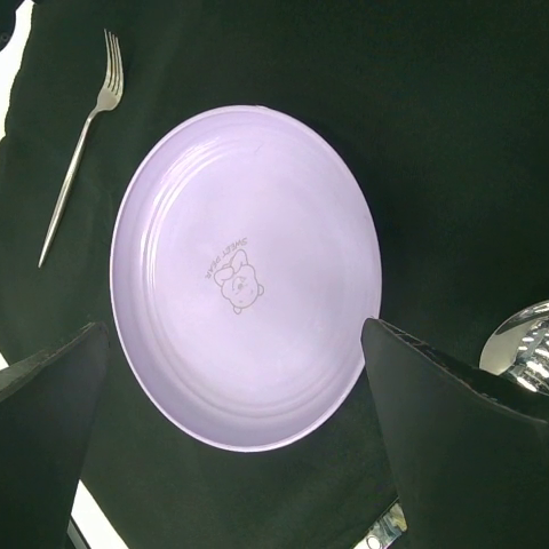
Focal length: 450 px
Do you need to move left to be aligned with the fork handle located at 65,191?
yep
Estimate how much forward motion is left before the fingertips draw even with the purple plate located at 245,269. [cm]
9.9 centimeters
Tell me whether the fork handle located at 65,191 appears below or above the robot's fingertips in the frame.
above
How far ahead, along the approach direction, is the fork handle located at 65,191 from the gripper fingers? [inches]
9.2 inches
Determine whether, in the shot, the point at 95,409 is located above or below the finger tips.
below
